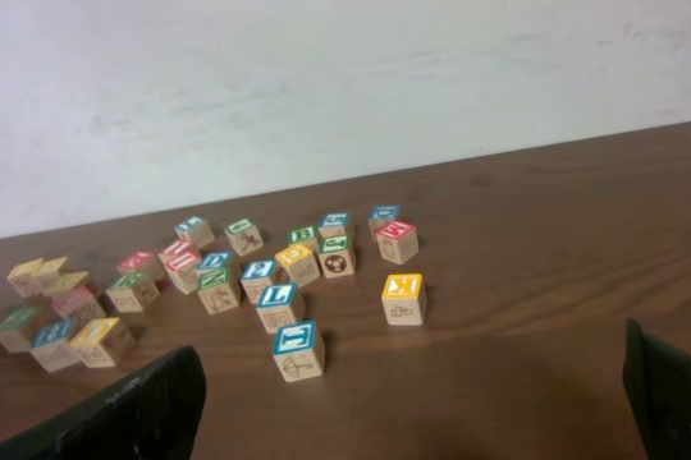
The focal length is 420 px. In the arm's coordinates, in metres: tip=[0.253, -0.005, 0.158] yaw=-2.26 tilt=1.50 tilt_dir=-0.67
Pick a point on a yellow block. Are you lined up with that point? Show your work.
Yellow block: pixel (403, 285)
Going straight down, the gripper lands: below the image
Offset right in the image ~ -0.025 m
Offset up in the image ~ 0.210 m
Image right, in the arm's axes = (cos(yaw), sin(yaw)) = (cos(-2.26), sin(-2.26)) = (-0.636, -0.772)
Image up, in the arm's axes = (-sin(yaw), cos(yaw)) = (0.772, -0.636)
Move = offset right * image right + offset up * image up = -0.025 * (-0.636, -0.772) + 0.210 * (0.772, -0.636) = (0.178, -0.114) m
New position = tip + move = (0.253, -0.005) + (0.178, -0.114) = (0.431, -0.119) m
Distance to move = sqrt(0.178**2 + (-0.114)**2) = 0.211 m
Lined up (within 0.02 m)? 0.211 >= 0.02, so no
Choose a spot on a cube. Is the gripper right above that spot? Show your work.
Cube: pixel (282, 307)
Going straight down, the gripper lands: below the image
Offset right in the image ~ -0.129 m
Offset up in the image ~ 0.204 m
Image right, in the arm's axes = (cos(yaw), sin(yaw)) = (cos(-2.26), sin(-2.26)) = (-0.636, -0.772)
Image up, in the arm's axes = (-sin(yaw), cos(yaw)) = (0.772, -0.636)
Move = offset right * image right + offset up * image up = -0.129 * (-0.636, -0.772) + 0.204 * (0.772, -0.636) = (0.240, -0.030) m
New position = tip + move = (0.253, -0.005) + (0.240, -0.030) = (0.493, -0.035) m
Distance to move = sqrt(0.240**2 + (-0.030)**2) = 0.242 m
Lined up (within 0.02 m)? 0.242 >= 0.02, so no
